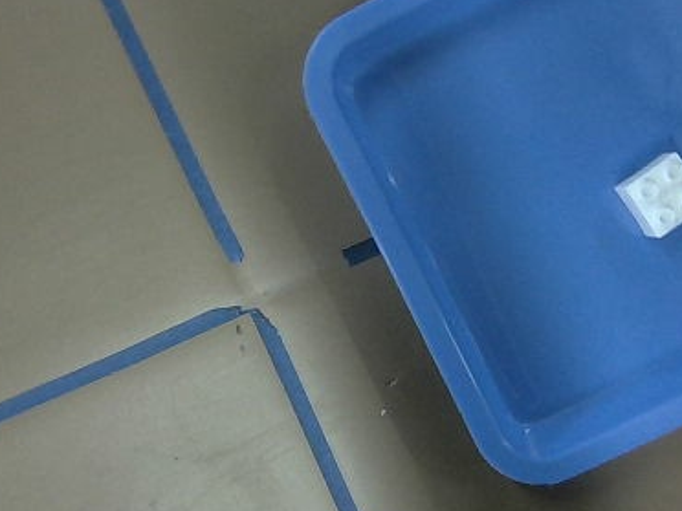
Estimate how far the spot at (68, 213) lies from the spot at (576, 444) in the physical scene. Tell me briefly.
Around 12.2 inches.
How far away from the viewer does the spot at (121, 123) sit? Tell me briefly.
I'd estimate 18.7 inches.
Depth of the spot at (19, 239) from the viewer? Tell me briefly.
The camera is 18.9 inches from the spot at (19, 239).
The spot at (576, 444) is how far from the camera? Tell me briefly.
The camera is 18.2 inches from the spot at (576, 444).
